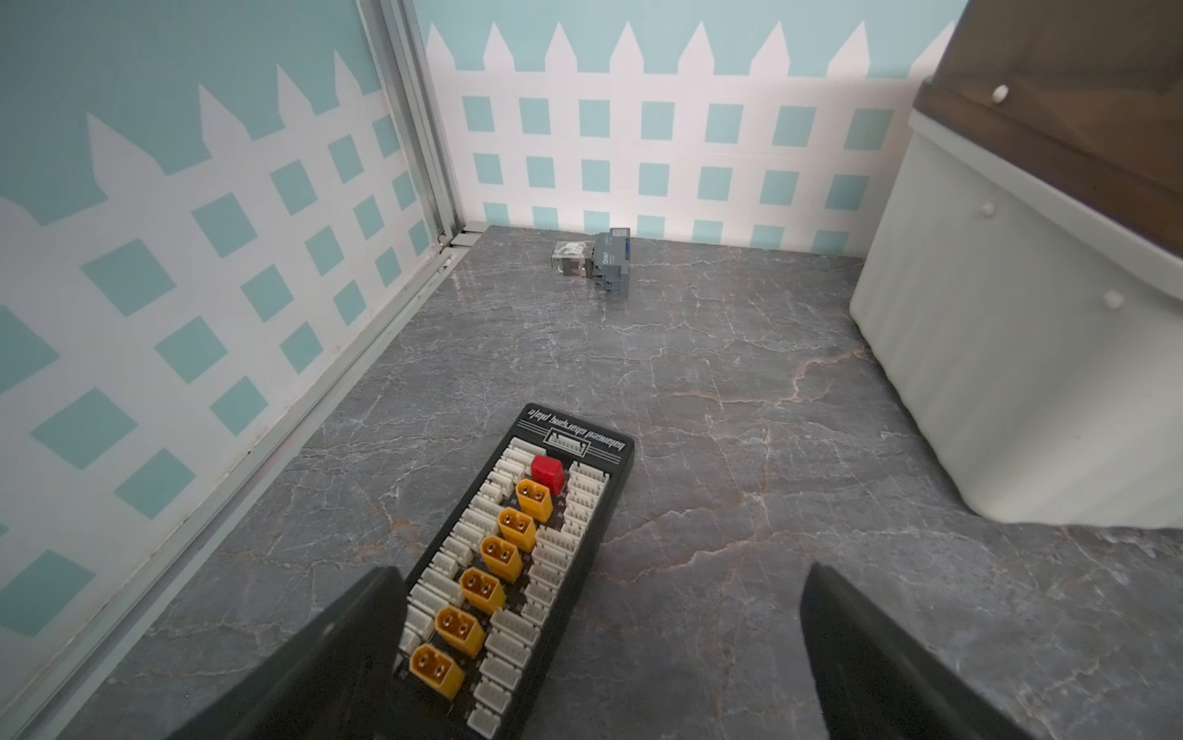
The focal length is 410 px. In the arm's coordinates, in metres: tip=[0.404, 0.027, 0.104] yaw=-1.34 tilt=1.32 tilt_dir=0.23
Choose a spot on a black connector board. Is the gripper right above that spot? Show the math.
Black connector board: at (593, 451)
Where the gripper would land: (600, 702)
Error right in the picture ≈ -0.002 m
Error up in the picture ≈ 0.095 m
Picture right, in the arm's axes = (cos(yaw), sin(yaw)) = (cos(-1.34), sin(-1.34)) = (0.229, -0.973)
Picture up, in the arm's axes = (-sin(yaw), cos(yaw)) = (0.973, 0.229)
Move = error right × picture right + error up × picture up = -0.002 × (0.229, -0.973) + 0.095 × (0.973, 0.229) = (0.092, 0.024) m
Goal = tip + move = (0.404, 0.027) + (0.092, 0.024) = (0.496, 0.051) m
Length of the move = √(0.092² + 0.024²) = 0.095 m
Lined up (within 0.02 m)? 0.095 ≥ 0.02, so no
